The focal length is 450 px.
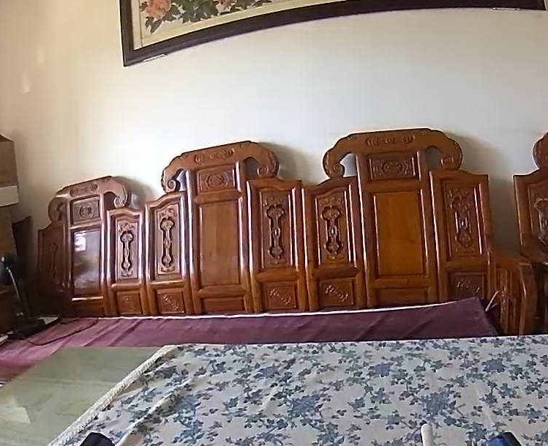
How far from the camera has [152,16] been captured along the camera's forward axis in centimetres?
189.1

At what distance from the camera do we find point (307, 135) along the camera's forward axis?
177.0cm

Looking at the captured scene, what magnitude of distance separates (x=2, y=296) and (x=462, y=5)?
2.32 m

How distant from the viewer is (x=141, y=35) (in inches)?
75.59

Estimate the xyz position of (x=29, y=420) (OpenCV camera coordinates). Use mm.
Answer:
(-515, 378, 766)

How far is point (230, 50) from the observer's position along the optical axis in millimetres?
1824

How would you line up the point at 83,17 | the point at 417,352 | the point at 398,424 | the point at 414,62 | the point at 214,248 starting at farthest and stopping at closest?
the point at 83,17 → the point at 214,248 → the point at 414,62 → the point at 417,352 → the point at 398,424

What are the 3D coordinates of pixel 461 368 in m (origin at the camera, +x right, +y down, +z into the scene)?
(0.363, 0.271, 0.784)

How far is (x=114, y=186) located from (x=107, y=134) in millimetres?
265

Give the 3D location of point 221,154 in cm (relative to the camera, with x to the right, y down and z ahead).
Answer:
(-21.6, -28.7, 184.2)

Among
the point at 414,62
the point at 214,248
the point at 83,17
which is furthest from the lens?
the point at 83,17

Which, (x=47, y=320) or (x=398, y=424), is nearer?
(x=398, y=424)

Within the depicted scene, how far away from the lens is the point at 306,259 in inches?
66.91

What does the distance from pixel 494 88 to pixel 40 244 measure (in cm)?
220.8

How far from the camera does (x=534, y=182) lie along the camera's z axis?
4.822ft

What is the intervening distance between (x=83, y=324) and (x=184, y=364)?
1.13 meters

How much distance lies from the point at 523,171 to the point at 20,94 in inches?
98.02

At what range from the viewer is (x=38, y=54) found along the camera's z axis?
6.933 feet

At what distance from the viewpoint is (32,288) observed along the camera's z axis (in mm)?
2102

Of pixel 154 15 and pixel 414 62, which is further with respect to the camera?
pixel 154 15

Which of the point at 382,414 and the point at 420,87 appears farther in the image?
the point at 420,87

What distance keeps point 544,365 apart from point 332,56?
1382mm

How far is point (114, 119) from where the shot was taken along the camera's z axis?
6.622 feet
